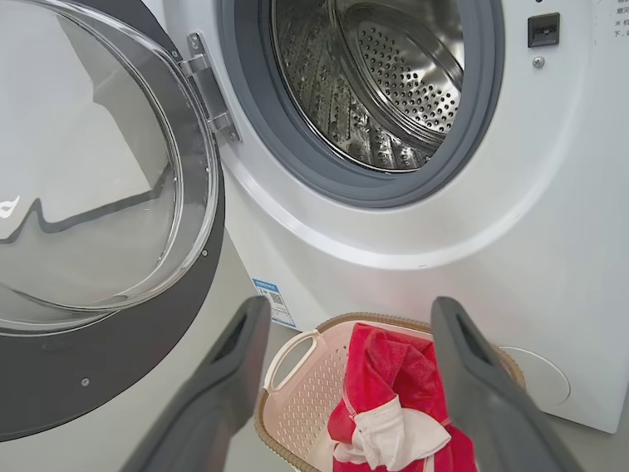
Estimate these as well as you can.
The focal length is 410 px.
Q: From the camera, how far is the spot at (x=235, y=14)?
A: around 477 mm
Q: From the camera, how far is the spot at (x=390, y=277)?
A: around 531 mm
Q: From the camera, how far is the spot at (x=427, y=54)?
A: around 665 mm
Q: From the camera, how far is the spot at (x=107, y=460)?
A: around 663 mm
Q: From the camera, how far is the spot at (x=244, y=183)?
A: around 613 mm
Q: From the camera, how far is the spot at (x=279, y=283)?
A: around 712 mm
